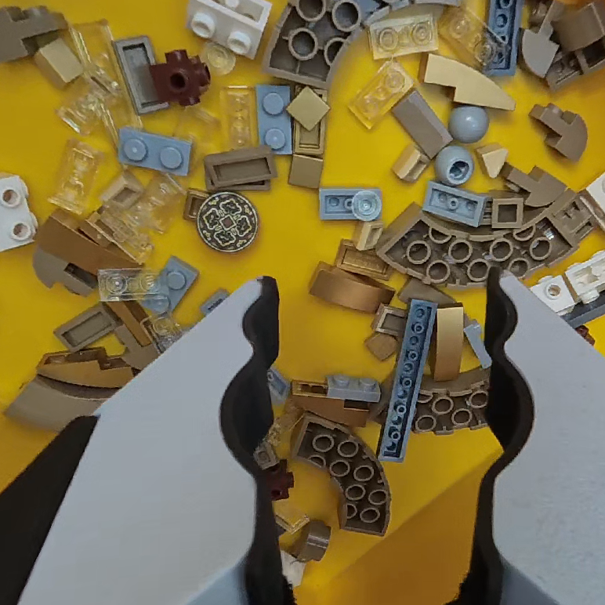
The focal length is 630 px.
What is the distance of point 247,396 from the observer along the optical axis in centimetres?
10.3

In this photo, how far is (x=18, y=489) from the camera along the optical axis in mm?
86

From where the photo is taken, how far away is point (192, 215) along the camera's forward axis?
168 millimetres

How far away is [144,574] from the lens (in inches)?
2.82

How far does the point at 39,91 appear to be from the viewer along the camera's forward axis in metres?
0.157

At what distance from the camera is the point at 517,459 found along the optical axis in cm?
8.0

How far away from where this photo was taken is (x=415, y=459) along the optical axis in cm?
20.5

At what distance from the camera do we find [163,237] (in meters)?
0.172
